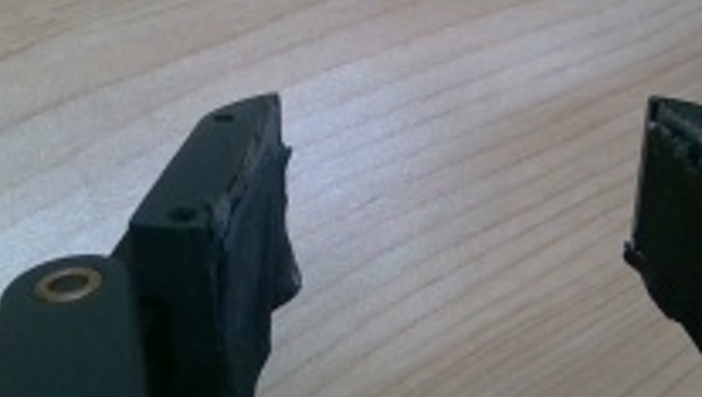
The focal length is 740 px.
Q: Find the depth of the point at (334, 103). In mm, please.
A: 159 millimeters, roughly.
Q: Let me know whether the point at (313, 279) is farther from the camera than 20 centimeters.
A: no
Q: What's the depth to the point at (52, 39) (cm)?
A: Depth: 14.6 centimeters.
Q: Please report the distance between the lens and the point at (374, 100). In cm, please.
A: I'd estimate 16.1 centimeters.
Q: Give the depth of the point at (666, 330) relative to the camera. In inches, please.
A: About 6.4 inches from the camera.
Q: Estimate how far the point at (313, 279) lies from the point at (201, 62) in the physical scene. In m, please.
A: Looks like 0.051 meters.
